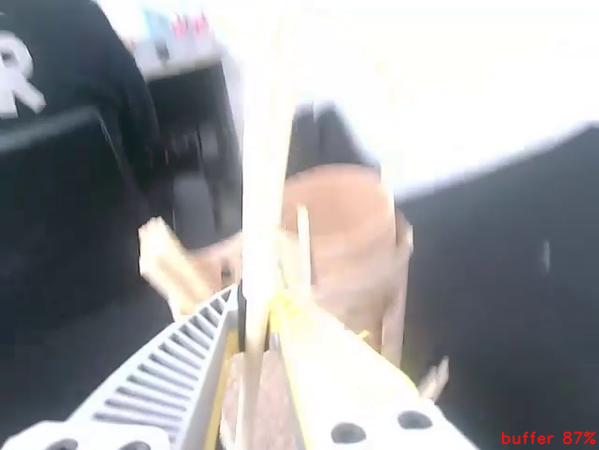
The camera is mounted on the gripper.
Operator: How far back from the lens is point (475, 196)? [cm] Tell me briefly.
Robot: 58.0 cm.
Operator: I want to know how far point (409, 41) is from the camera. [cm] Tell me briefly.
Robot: It's about 83.5 cm away.
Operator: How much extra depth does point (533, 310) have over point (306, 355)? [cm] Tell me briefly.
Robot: 31.8 cm farther.
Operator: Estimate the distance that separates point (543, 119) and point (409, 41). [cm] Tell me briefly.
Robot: They're about 30.3 cm apart.
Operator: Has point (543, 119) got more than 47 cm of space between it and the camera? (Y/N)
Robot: Y.
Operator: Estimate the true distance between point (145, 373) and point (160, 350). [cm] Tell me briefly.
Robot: About 0.7 cm.
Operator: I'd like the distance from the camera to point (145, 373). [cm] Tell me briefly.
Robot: Its depth is about 8.7 cm.
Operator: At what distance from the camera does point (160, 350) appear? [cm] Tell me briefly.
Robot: About 9.3 cm.
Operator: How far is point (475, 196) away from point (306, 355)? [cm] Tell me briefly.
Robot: 54.8 cm or so.
